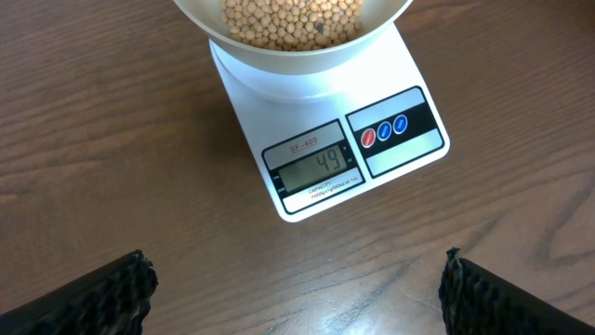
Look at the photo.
Prompt: Estimate where the display is relative to the camera in 3D, returning x, y, z in centimeters with axes x right, y down, z forward.
Response: (1.7, -0.3, 24.1)

